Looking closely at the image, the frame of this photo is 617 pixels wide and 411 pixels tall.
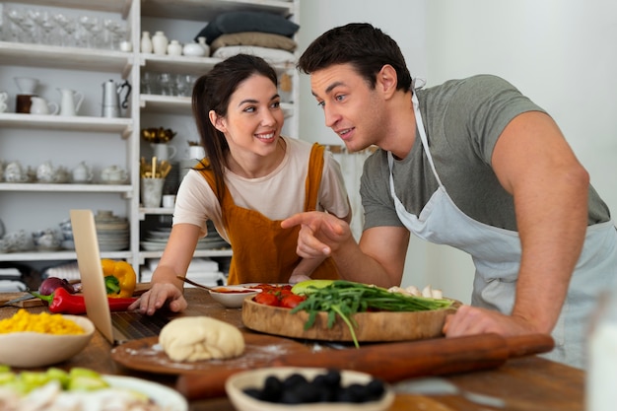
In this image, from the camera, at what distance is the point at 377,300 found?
1.30 meters

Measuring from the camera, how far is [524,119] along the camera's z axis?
4.91ft

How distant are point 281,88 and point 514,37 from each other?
1386mm

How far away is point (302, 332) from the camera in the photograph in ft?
4.14

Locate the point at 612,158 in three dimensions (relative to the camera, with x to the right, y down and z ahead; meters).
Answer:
(1.39, -0.22, 2.99)

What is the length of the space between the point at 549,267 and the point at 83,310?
1.15 m

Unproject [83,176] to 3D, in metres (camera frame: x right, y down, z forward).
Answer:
(-1.32, -0.17, 3.82)

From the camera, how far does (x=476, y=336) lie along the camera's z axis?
1.05m

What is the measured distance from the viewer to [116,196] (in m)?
4.15

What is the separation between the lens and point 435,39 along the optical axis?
4.59 meters

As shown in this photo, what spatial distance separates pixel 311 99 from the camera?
4.43 m

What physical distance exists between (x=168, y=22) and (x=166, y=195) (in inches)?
46.5

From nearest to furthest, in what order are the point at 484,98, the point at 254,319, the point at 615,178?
the point at 254,319, the point at 484,98, the point at 615,178

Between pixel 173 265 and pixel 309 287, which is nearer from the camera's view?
pixel 309 287

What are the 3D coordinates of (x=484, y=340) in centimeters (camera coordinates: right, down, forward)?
(28, 21, 104)

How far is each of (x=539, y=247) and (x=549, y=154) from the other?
22 cm

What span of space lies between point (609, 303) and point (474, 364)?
1.24 ft

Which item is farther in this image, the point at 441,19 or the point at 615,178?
the point at 441,19

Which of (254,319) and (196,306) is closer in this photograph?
(254,319)

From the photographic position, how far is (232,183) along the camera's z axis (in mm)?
2369

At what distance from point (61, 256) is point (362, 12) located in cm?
256

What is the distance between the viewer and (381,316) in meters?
1.24

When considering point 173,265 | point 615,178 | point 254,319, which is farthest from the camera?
point 615,178
